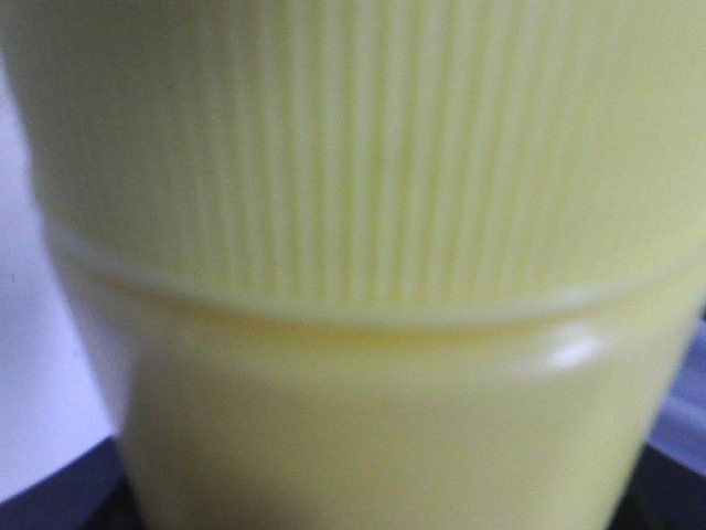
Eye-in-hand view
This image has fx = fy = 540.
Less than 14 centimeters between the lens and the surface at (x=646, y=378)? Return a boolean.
true
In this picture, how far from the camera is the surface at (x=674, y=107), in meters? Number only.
0.048
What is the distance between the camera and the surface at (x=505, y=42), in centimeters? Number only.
4.2
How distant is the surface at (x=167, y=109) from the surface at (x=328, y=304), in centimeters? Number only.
2.1
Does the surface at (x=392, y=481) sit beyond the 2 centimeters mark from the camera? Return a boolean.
true
